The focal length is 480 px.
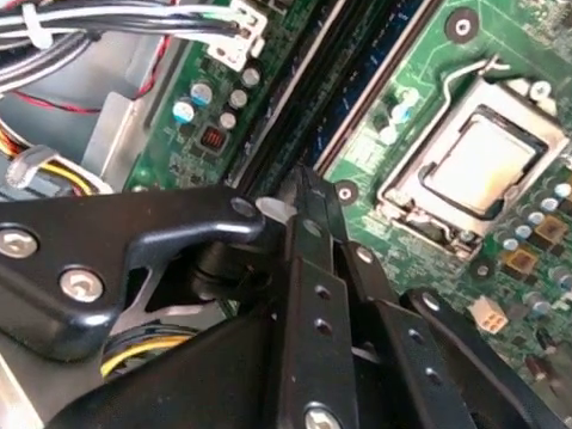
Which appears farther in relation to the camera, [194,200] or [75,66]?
[75,66]

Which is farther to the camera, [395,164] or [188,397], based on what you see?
[395,164]

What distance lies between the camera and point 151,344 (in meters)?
0.18

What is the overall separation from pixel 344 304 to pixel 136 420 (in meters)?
0.05

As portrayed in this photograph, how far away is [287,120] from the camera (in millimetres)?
177

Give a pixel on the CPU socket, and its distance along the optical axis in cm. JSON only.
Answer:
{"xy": [484, 159], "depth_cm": 18.6}

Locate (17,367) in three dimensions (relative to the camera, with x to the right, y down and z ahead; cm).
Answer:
(-3.9, 2.2, 6.7)

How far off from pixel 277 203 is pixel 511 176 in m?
0.11

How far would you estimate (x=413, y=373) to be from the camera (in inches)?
3.30

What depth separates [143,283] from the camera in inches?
3.87

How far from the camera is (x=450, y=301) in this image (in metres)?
0.22

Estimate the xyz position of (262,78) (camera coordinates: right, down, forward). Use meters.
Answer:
(-0.009, -0.048, 0.169)

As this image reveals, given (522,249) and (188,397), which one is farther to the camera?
(522,249)

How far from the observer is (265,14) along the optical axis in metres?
0.15

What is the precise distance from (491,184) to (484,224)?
0.059 ft

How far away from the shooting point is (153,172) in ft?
0.64

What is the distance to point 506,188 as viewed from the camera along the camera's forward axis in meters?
0.19

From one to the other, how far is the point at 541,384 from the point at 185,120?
0.711 ft
